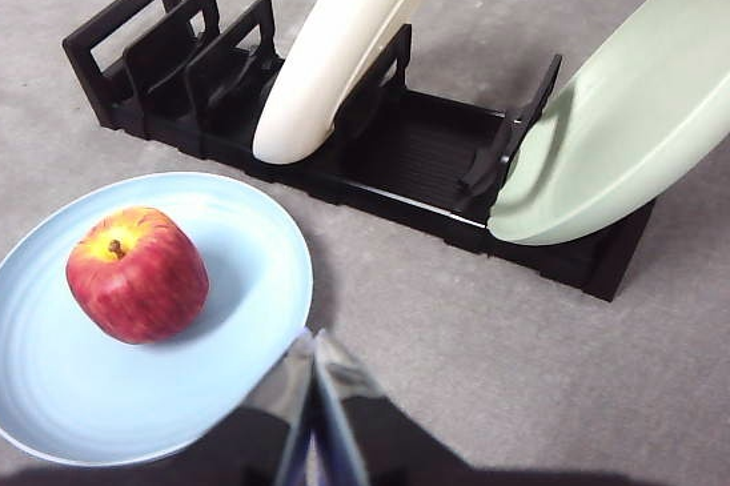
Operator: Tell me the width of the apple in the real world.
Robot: Close to 6.4 centimeters.
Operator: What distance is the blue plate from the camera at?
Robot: The blue plate sits about 35.1 centimeters away.
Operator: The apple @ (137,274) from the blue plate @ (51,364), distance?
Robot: My estimate is 9.5 centimeters.
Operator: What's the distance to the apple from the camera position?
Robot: Approximately 30.6 centimeters.
